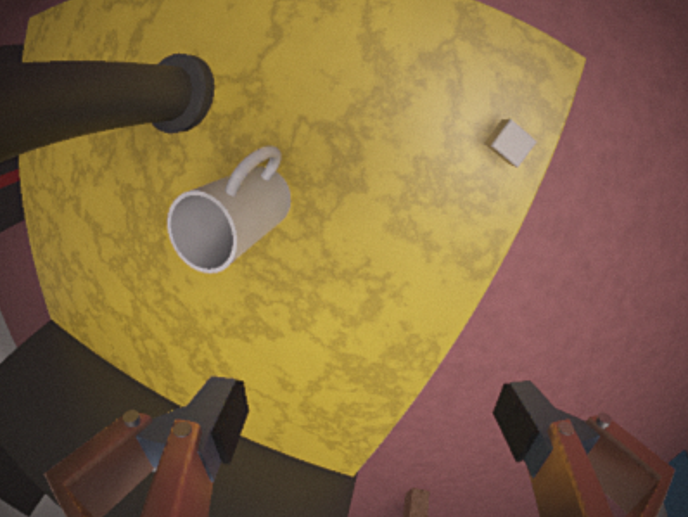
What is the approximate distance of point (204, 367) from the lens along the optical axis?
454mm

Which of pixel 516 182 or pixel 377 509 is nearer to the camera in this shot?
pixel 516 182

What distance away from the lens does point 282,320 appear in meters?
0.375

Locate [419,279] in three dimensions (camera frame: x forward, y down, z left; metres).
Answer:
(0.315, 0.021, -0.078)

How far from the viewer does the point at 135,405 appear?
0.501 metres

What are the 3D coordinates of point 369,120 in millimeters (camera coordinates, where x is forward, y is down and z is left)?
(262, -125, -23)

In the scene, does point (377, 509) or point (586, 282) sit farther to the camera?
point (377, 509)

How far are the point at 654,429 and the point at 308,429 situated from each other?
234.9 cm

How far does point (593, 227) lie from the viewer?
0.824 metres

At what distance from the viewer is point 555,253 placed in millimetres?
896

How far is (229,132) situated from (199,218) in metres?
0.101

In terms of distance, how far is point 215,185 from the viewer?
0.716ft

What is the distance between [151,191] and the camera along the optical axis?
0.337 m

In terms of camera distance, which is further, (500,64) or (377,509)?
(377,509)

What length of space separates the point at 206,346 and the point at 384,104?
0.405 m

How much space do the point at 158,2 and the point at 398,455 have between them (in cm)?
197.9

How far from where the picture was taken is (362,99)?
10.04 inches

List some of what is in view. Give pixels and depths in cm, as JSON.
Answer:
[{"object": "cube", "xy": [510, 142], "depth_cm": 21.7}, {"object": "mug", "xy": [244, 211], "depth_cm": 22.2}]
